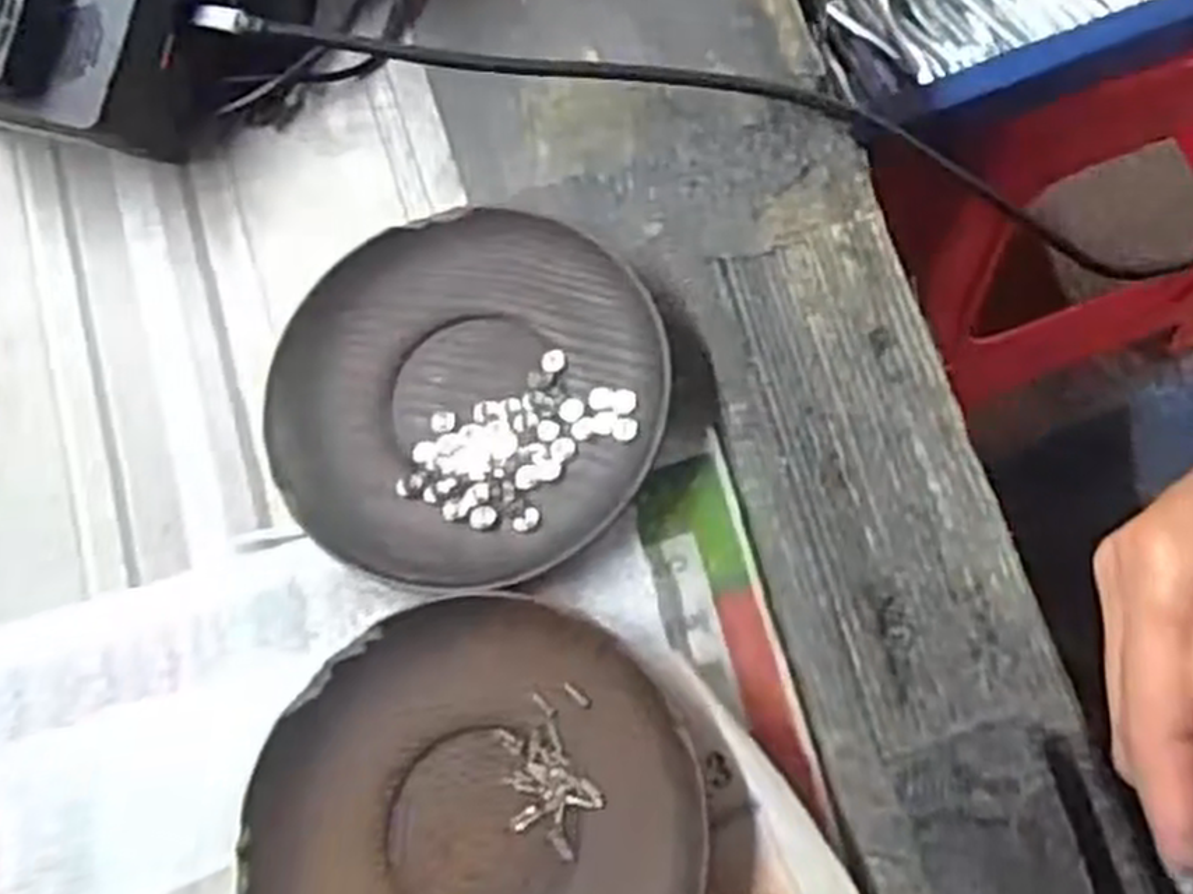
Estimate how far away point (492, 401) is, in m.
0.327
